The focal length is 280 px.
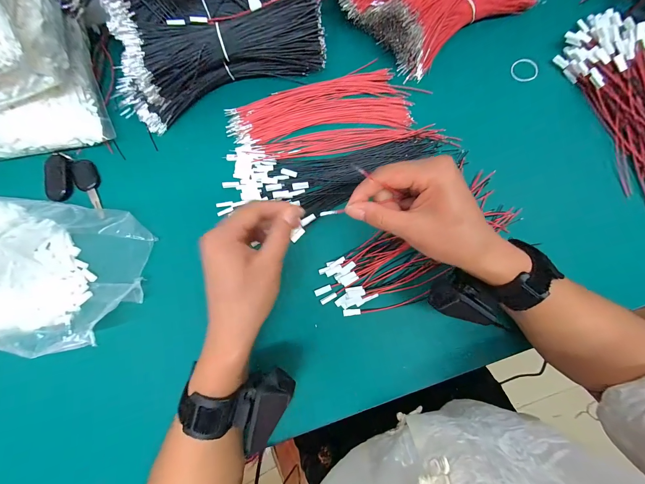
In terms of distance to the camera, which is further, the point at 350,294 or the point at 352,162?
the point at 352,162

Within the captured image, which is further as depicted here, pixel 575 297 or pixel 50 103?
pixel 50 103

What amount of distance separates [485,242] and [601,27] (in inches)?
14.99

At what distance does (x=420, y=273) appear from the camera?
314 mm

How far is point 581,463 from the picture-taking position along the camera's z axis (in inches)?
7.15

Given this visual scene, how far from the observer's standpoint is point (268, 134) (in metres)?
0.360

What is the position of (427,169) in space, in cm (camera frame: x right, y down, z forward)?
(7.7, -5.3, 20.4)

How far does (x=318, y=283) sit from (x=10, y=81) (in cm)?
38.1

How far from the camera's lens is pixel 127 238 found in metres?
0.320

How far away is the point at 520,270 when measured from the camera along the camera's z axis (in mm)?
220

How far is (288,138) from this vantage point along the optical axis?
36.1 cm

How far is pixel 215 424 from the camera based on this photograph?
8.76 inches

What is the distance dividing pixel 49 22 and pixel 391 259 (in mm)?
461

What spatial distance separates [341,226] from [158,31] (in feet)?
0.991

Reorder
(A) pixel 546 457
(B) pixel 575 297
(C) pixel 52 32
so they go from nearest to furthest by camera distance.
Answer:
(A) pixel 546 457, (B) pixel 575 297, (C) pixel 52 32

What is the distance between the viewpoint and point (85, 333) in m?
0.262

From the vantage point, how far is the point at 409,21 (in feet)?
1.047

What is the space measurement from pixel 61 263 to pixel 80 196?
0.085 metres

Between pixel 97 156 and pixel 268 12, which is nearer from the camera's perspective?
pixel 268 12

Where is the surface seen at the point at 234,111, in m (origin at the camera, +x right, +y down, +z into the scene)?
(-0.116, -0.172, 0.367)

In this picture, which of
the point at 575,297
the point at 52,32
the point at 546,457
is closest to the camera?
the point at 546,457

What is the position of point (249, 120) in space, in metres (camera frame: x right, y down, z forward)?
(-0.096, -0.159, 0.363)

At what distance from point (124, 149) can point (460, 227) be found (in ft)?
1.342
